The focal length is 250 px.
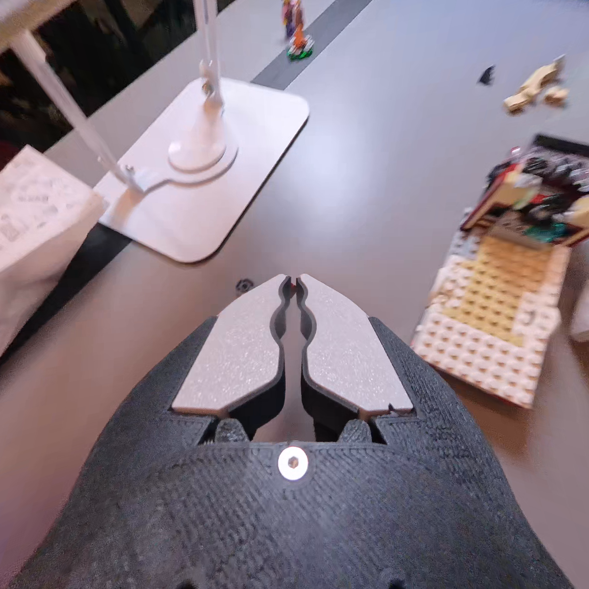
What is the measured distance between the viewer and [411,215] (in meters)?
0.214

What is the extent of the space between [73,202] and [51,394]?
16.0cm

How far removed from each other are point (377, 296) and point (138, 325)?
0.199 metres

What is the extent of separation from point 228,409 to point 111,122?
1.316ft

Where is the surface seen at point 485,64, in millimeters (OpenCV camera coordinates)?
(205, -246, 265)

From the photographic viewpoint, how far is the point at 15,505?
171 mm

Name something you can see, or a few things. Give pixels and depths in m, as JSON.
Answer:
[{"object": "grey bench", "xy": [350, 165], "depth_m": 0.241}]

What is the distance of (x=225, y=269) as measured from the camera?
21.8 cm

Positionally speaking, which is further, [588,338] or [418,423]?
[588,338]

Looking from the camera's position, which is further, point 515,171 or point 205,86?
point 205,86

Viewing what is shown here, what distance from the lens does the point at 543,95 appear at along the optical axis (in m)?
0.241

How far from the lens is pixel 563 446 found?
14.8cm

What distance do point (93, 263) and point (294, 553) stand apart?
284 millimetres

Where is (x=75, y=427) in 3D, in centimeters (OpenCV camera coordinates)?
(-16.5, 10.0, 18.5)

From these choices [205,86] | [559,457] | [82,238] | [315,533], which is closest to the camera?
[315,533]

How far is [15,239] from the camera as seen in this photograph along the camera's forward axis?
192mm

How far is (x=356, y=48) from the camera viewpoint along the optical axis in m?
0.301

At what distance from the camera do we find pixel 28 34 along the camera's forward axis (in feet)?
0.399
